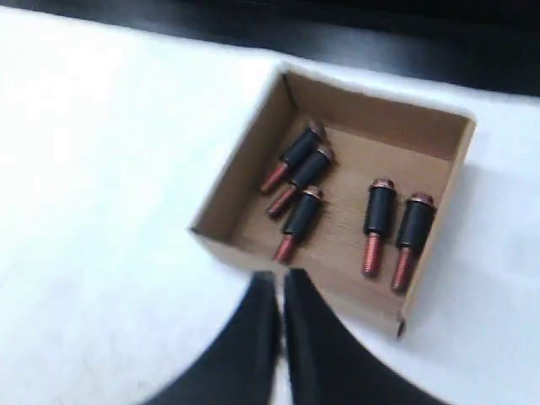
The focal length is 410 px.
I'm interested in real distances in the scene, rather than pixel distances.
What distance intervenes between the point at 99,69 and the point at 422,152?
1.501 ft

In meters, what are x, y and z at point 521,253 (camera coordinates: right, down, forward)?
(0.205, 0.057, 0.345)

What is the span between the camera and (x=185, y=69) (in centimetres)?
56.6

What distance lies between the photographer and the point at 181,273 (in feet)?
1.314

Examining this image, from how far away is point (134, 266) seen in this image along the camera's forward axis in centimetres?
41.6

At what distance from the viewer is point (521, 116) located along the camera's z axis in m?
0.433

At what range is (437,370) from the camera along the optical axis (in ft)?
1.003

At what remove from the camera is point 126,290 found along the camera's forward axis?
0.403 metres

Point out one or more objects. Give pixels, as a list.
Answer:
- box wall (236, 182)

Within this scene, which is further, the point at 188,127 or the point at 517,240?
the point at 188,127

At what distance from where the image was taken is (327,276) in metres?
0.366

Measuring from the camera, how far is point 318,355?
79 mm

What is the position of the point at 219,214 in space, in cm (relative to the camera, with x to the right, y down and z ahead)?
(-5.1, 2.9, 39.5)

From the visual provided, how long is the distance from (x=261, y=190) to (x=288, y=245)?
0.240ft

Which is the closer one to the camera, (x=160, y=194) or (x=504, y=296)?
(x=504, y=296)

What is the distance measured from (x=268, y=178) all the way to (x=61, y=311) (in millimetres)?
239

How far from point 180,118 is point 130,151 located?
0.241 feet

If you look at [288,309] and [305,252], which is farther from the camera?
[305,252]
